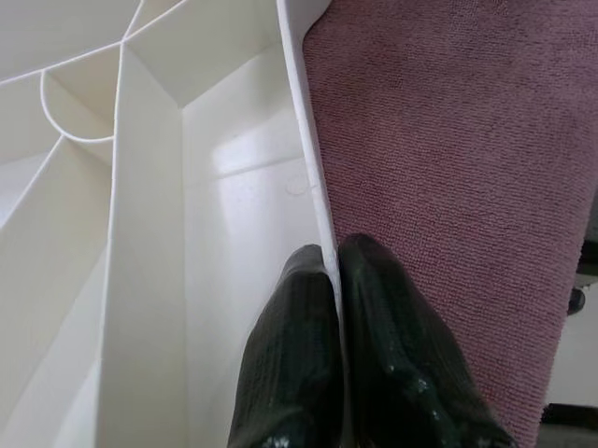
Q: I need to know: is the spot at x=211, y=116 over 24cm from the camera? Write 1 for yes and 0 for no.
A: 0
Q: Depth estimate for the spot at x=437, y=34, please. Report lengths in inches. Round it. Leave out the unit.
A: 6
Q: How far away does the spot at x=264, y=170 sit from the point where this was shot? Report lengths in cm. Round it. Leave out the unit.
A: 15
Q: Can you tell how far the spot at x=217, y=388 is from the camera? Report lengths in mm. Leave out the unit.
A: 118
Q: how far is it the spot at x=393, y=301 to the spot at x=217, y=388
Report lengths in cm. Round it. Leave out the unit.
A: 8
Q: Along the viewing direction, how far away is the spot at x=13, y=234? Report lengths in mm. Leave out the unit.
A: 133
